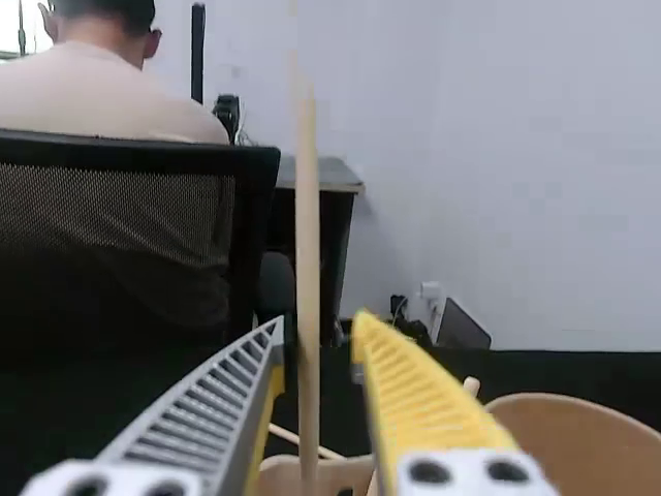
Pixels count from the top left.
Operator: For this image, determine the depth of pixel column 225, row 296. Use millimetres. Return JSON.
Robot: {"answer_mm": 654}
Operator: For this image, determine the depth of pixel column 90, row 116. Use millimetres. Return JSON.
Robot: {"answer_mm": 585}
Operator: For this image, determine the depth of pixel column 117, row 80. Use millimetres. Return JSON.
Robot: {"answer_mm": 615}
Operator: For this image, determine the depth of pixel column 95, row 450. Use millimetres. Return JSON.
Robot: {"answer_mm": 372}
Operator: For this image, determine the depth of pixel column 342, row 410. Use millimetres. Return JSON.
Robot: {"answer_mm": 442}
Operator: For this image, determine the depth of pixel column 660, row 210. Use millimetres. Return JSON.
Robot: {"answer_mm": 771}
